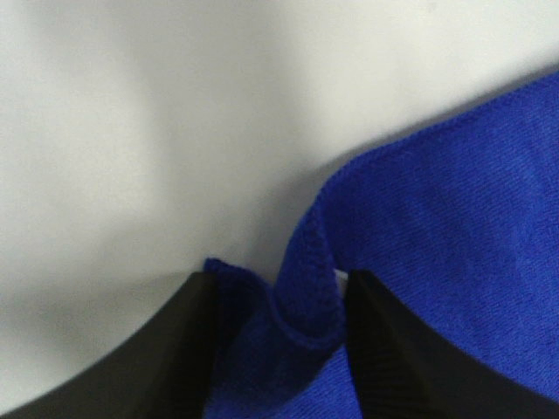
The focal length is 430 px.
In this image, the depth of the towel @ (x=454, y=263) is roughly 12.9 cm.
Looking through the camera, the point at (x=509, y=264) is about 13.3 cm away.
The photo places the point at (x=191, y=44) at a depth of 10.4 cm.
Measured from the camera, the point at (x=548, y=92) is 12.6 cm away.
